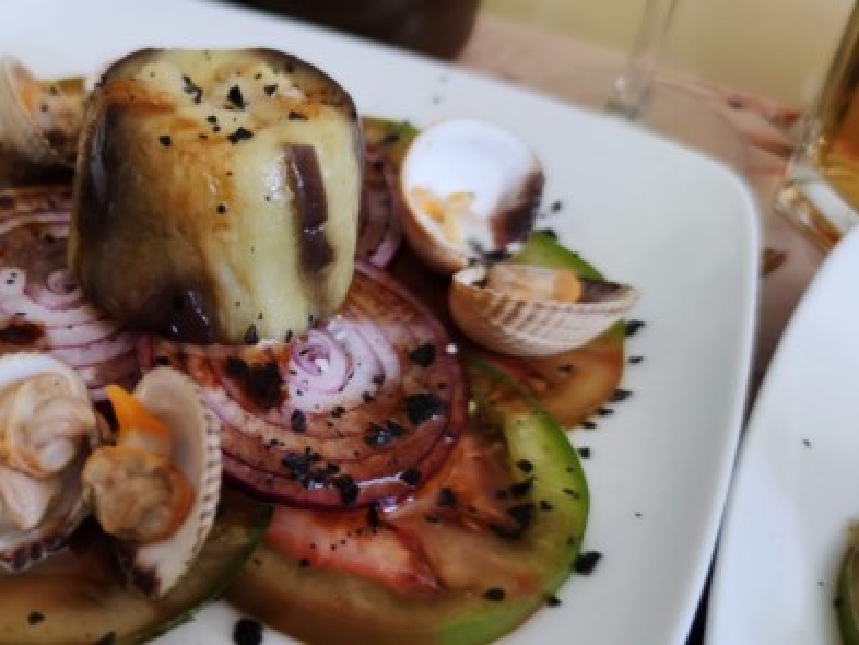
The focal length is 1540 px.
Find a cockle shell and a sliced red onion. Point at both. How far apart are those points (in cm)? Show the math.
Cockle shell: pixel (191, 464), depth ≈ 28.1 cm
Sliced red onion: pixel (335, 401), depth ≈ 31.8 cm
Offset in the image plane ≈ 3.1 cm
Depth offset = 31.8 - 28.1 = 3.7 cm
Straight-line distance = √(offset in the image plane² + depth offset²) = √(3.1² + 3.7²) = 4.8 cm
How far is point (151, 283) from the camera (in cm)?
32.7
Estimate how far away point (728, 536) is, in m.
0.29
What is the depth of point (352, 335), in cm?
33.7
